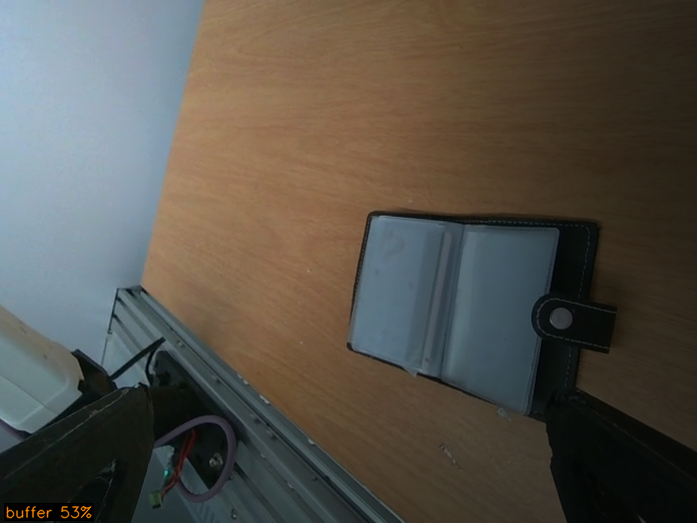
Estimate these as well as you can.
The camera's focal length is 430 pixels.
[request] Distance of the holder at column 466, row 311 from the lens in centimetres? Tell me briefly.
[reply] I'd say 24.9 centimetres.
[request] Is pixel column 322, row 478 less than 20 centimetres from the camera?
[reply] No.
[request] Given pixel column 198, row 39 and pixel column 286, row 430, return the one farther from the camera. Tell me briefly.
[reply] Pixel column 198, row 39 is deeper.
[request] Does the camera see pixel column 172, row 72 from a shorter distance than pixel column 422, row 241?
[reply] No.
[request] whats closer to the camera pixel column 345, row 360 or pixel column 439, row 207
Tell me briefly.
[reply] Pixel column 439, row 207 is closer.
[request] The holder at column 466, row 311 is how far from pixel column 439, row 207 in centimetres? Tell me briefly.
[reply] Estimated: 7.2 centimetres.
